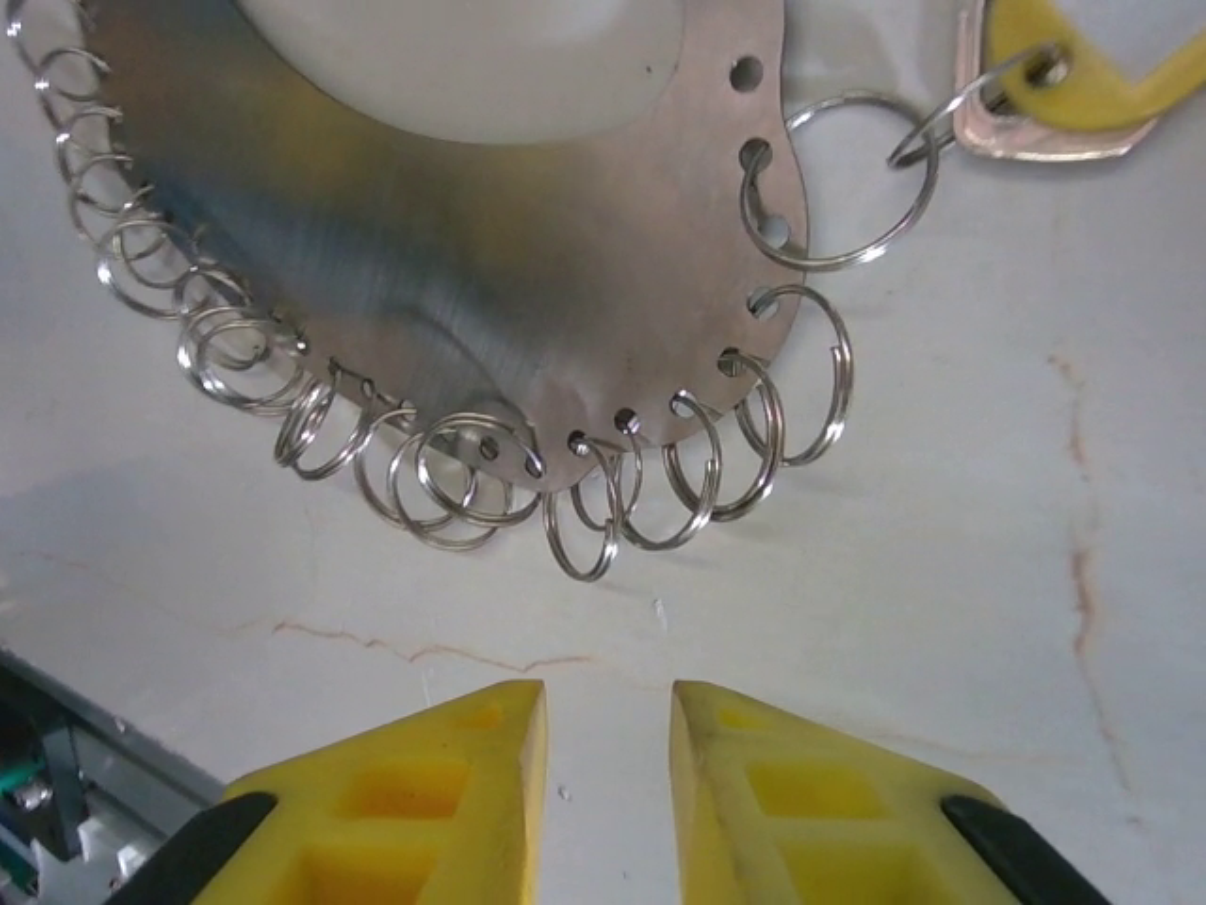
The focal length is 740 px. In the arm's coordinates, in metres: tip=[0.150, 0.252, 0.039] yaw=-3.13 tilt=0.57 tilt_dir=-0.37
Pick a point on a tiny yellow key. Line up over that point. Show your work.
Tiny yellow key: pixel (1133, 55)
Spot straight below the gripper: (704, 621)
Gap right in the image ≈ 0.045 m
Gap up in the image ≈ 0.077 m
Image right, in the arm's axes = (cos(yaw), sin(yaw)) = (cos(-3.13), sin(-3.13)) = (-1.000, -0.012)
Image up, in the arm's axes = (-sin(yaw), cos(yaw)) = (0.012, -1.000)
Move = gap right × image right + gap up × image up = 0.045 × (-1.000, -0.012) + 0.077 × (0.012, -1.000) = (-0.044, -0.078) m
New position = tip + move = (0.150, 0.252) + (-0.044, -0.078) = (0.106, 0.174) m
Distance to move = √((-0.044)² + (-0.078)²) = 0.090 m
Lined up already (within 0.02 m)? 0.090 ≥ 0.02, so no
